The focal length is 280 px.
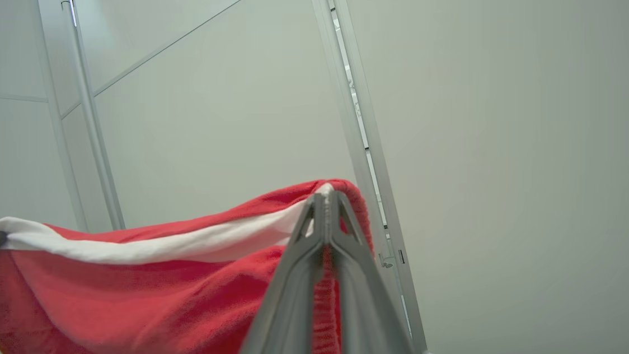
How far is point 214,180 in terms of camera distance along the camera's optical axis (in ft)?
2.892

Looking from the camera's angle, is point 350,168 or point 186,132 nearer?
point 350,168

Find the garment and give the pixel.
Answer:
[144, 297]

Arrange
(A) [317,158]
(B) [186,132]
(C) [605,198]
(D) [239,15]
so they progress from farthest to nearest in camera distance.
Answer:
(B) [186,132] > (D) [239,15] > (A) [317,158] > (C) [605,198]

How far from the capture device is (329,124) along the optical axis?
2.295 ft

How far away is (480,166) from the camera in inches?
22.35

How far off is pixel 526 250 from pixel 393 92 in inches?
16.98

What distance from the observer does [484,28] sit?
1.758 feet

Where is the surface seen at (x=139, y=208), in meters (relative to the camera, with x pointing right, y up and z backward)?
(-0.668, -0.119, -1.052)

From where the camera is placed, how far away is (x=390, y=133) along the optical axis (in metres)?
0.643

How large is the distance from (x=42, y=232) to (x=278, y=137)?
0.593 meters

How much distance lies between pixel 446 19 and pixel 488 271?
540mm

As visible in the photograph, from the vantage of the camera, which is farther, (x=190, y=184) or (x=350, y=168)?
(x=190, y=184)

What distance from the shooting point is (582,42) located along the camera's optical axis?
46.9cm

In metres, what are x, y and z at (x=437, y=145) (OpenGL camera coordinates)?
(0.270, 0.068, -0.601)

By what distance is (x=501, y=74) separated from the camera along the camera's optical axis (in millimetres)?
534

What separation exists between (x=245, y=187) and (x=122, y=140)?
605 millimetres

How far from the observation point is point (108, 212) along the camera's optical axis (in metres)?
1.096
